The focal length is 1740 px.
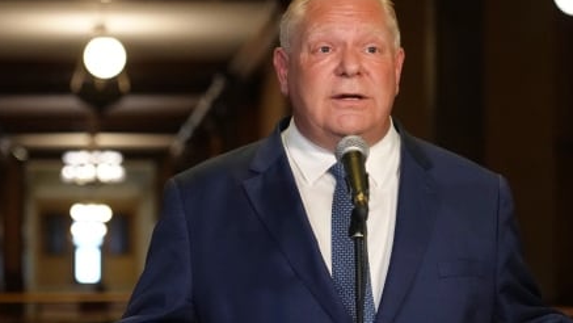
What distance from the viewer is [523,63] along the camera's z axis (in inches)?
624

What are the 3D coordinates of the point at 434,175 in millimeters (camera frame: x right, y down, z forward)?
(239, 22, 2801)

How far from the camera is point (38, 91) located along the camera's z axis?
23415 mm

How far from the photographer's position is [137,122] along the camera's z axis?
100ft

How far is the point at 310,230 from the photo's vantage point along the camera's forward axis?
8.87 feet

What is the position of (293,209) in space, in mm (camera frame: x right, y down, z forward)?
(10, 75, 2739)

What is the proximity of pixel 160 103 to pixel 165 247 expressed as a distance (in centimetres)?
2487

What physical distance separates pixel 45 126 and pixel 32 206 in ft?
60.1

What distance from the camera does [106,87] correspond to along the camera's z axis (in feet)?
49.5

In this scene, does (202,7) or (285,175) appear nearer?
(285,175)

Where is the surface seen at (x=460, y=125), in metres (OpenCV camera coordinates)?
(1.09, -0.23, 10.87)

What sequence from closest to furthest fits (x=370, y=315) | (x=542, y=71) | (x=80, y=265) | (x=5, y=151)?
(x=370, y=315), (x=542, y=71), (x=5, y=151), (x=80, y=265)

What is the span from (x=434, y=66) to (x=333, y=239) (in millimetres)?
8332

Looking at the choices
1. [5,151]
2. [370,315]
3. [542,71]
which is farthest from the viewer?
[5,151]

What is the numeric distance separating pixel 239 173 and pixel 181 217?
0.39ft

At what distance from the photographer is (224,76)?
22135 mm

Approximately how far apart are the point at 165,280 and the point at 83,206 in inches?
1606

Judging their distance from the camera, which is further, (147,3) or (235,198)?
(147,3)

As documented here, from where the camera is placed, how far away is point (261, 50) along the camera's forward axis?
18.9 metres

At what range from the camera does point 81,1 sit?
17.3m

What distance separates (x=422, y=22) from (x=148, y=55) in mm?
6682

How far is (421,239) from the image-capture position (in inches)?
107

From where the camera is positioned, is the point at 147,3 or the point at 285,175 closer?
the point at 285,175
